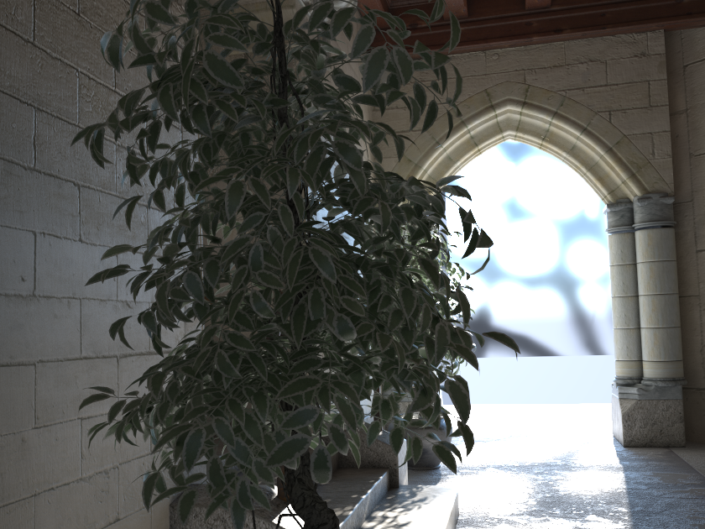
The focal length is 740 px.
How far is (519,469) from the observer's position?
449cm

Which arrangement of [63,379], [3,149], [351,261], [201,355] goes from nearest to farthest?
1. [201,355]
2. [351,261]
3. [3,149]
4. [63,379]

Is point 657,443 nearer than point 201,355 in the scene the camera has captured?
No

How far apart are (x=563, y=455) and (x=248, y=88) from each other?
4266 mm

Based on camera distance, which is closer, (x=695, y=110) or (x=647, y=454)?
(x=647, y=454)

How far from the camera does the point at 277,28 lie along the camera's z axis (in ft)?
4.47

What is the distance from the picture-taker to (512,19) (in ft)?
18.1

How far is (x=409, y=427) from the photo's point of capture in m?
4.51

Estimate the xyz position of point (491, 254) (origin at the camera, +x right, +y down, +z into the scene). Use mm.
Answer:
(1367, -94, 7382)

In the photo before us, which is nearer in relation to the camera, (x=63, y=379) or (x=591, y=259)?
(x=63, y=379)

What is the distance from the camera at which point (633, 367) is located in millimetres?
5397

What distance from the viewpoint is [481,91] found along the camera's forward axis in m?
5.65

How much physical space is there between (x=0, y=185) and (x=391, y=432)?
2.97 ft

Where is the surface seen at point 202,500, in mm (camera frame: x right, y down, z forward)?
(-431, 678, 2112)

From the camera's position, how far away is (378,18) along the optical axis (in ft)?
18.1

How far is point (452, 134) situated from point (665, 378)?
7.55 ft

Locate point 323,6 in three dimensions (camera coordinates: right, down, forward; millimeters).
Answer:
(-47, -414, 1204)

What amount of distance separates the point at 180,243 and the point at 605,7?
15.9 ft

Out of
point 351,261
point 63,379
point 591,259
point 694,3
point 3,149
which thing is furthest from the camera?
point 591,259

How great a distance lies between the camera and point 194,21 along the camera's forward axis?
136 cm

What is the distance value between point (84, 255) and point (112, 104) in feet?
1.40

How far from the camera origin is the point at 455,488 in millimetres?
4015

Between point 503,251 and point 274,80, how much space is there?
6204mm
